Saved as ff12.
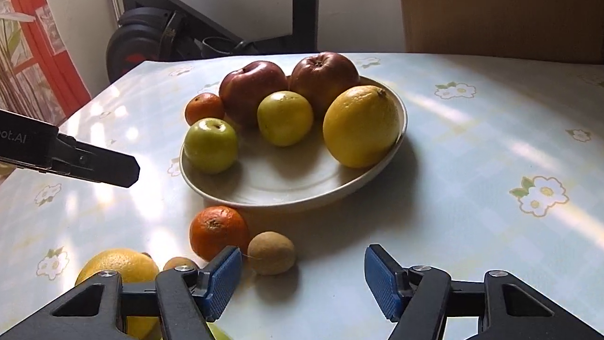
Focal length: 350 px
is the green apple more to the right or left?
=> left
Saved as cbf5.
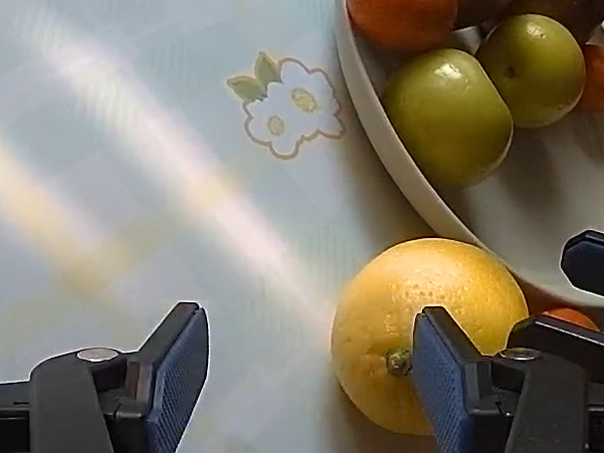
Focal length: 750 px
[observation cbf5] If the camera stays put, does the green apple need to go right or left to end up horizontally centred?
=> left
